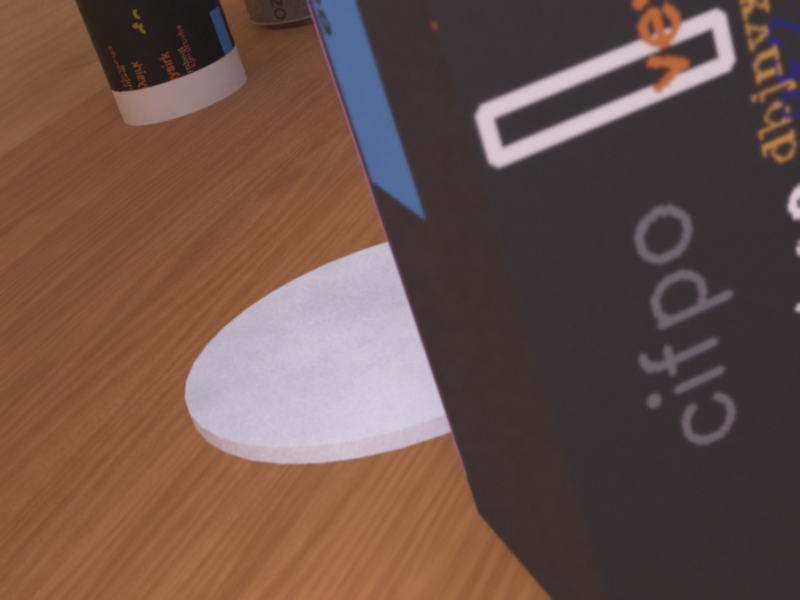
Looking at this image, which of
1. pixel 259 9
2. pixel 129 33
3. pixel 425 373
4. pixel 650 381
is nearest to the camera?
pixel 650 381

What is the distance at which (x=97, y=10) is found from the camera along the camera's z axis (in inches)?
21.80

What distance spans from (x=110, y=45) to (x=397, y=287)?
27.1 centimetres

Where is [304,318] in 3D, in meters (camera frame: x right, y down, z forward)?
(-0.023, 0.004, 0.336)

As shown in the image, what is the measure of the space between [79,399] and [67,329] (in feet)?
0.17

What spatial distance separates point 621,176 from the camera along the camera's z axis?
167 millimetres

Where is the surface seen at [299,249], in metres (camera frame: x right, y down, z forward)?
(-0.028, -0.014, 0.391)

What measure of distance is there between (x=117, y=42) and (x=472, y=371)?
390mm

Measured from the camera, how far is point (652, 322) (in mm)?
174

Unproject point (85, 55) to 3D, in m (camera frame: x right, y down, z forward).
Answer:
(-0.179, -0.139, 0.795)

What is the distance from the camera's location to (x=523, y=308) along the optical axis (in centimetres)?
16.8

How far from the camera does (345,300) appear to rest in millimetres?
338

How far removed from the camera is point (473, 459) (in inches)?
9.06

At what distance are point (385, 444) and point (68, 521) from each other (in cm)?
6.9

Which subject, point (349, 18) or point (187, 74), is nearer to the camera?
point (349, 18)

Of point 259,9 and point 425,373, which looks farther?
point 259,9

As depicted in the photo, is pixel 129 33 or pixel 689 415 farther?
pixel 129 33

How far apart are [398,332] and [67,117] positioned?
36.0 centimetres

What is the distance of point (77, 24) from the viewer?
0.79 metres

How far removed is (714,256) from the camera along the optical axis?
174 millimetres

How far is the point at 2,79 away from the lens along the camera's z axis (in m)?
0.74

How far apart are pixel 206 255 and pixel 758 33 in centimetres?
26.3

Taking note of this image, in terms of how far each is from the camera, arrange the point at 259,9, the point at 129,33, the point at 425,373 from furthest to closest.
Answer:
the point at 259,9
the point at 129,33
the point at 425,373
